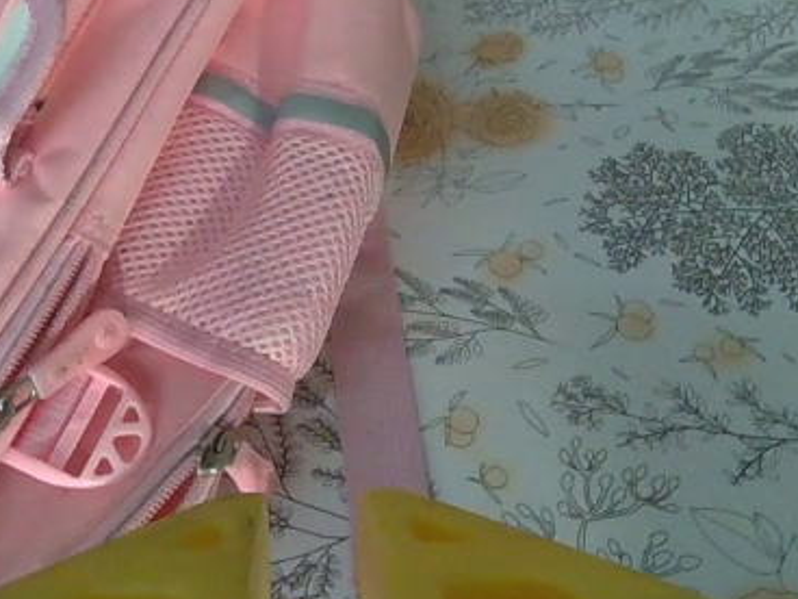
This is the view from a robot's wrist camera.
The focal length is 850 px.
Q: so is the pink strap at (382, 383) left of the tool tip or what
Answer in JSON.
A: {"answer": false}
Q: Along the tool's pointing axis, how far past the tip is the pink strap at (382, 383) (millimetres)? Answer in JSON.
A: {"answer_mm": 163}
